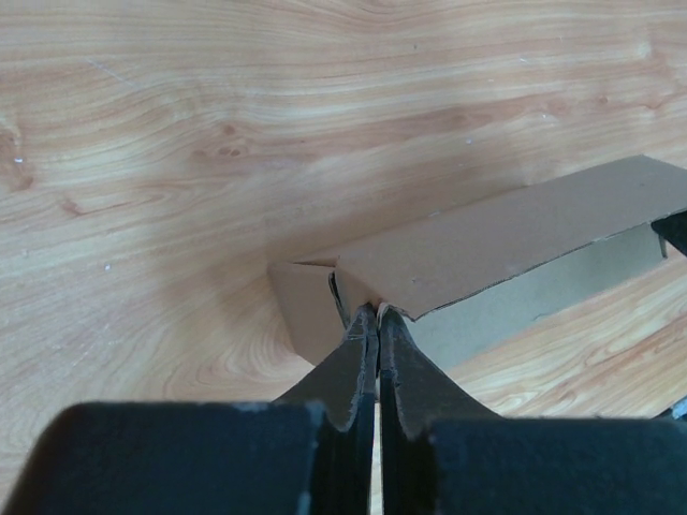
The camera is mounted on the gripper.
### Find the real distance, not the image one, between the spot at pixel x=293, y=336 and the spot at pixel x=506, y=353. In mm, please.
147

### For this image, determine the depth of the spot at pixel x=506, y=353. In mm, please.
299

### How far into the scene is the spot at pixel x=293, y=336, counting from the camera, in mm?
242

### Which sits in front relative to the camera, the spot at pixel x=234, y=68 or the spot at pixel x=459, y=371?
spot at pixel x=234, y=68

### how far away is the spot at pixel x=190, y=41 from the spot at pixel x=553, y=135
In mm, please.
236

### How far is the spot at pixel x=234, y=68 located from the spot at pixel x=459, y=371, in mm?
215

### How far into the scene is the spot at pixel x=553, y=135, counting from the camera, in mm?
313

